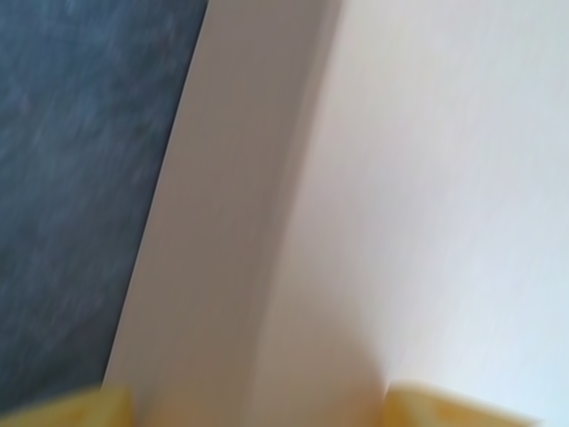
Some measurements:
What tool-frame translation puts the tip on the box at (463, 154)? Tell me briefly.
About 3.6 centimetres right, 4.0 centimetres up and 2.1 centimetres forward.
